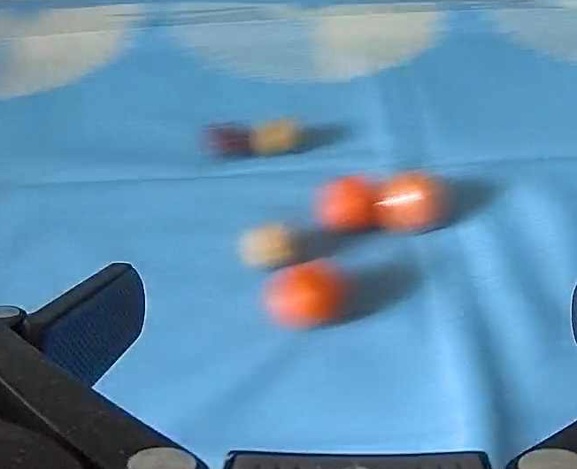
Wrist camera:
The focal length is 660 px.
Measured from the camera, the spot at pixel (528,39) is 56.6 cm away.
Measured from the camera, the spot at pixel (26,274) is 40.2 cm away.
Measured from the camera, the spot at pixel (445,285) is 38.1 cm away.
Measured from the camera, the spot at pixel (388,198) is 41.0 cm away.
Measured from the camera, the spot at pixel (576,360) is 33.3 cm away.
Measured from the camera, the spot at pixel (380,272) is 39.3 cm away.
